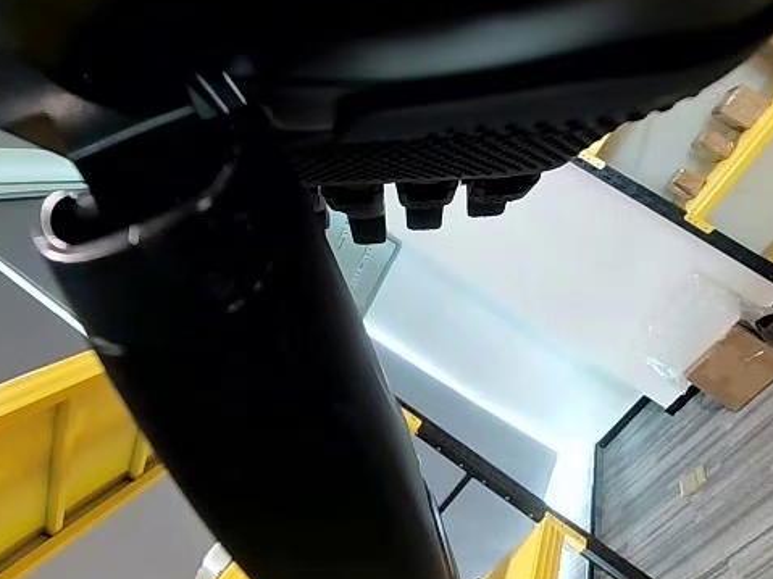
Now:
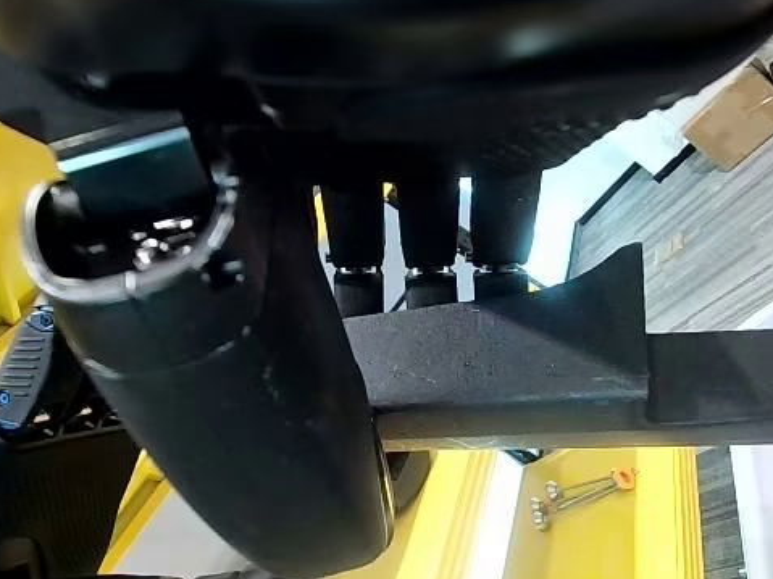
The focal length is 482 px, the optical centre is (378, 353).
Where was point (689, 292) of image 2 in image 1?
[722, 530]
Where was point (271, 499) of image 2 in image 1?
on the gripper
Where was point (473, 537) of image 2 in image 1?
out of view
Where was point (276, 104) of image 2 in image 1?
on the gripper
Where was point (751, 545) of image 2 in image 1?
out of view
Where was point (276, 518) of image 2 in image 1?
on the gripper
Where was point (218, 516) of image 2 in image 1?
on the gripper
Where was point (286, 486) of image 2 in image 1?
on the gripper
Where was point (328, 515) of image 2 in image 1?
on the gripper
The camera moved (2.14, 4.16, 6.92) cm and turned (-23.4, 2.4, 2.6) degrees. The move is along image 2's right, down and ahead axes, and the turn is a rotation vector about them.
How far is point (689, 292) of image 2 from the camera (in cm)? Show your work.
Same point in image 1: (722, 530)
Lens distortion: small
Corrected for the turn = (722, 530) rotated by (23.4, -2.4, -2.6) degrees = (678, 310)
Disparity in y = 310 - 292 = 18 px
Pixels from centre = 310 - 353 = -43 px
Depth = (focal length * move down - pixels from centre * move ahead) / disparity = (482 * 4.16 - (-43) * 6.92) / 18 = (2005.12 - (-297.56)) / 18 = 2302.68 / 18 = 127.9 cm
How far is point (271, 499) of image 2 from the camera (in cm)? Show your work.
Same point in image 1: it moves with the camera, so can't triangulate
Depth by eye ~ 6.8 cm
